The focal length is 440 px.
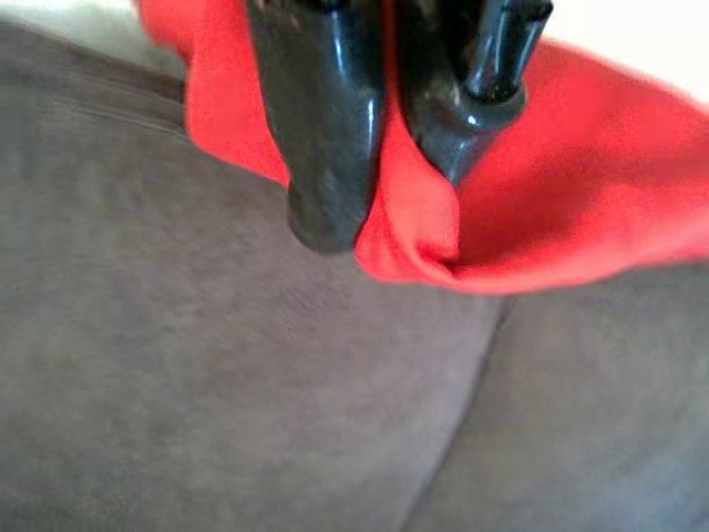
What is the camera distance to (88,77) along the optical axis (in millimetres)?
284

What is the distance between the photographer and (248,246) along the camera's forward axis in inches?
11.28

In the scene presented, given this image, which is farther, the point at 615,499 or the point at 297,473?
the point at 615,499

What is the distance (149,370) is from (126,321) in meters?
0.04

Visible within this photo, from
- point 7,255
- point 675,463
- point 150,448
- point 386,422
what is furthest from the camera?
point 675,463

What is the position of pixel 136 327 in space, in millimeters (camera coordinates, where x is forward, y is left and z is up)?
(273, 139, -40)

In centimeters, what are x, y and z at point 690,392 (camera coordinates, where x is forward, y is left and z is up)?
(40.4, -30.6, -12.0)

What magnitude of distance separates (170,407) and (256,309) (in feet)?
0.29

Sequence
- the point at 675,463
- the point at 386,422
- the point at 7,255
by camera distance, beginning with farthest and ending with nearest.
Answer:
1. the point at 675,463
2. the point at 386,422
3. the point at 7,255

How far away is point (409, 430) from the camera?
0.37 metres

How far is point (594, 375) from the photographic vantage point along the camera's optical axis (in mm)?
384

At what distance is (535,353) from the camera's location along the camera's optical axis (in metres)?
0.38

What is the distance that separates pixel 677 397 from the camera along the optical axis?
0.40 meters

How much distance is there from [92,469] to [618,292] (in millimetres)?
444

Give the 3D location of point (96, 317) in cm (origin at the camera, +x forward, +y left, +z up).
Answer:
(26.6, 16.0, -3.3)

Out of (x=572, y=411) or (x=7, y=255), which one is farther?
(x=572, y=411)

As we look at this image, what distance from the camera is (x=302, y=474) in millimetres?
347

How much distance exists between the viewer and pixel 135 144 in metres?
0.27

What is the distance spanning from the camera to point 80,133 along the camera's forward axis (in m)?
0.26

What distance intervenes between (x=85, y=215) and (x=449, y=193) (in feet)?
0.86

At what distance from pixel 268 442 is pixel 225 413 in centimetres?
4.2

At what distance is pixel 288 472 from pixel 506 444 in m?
0.20
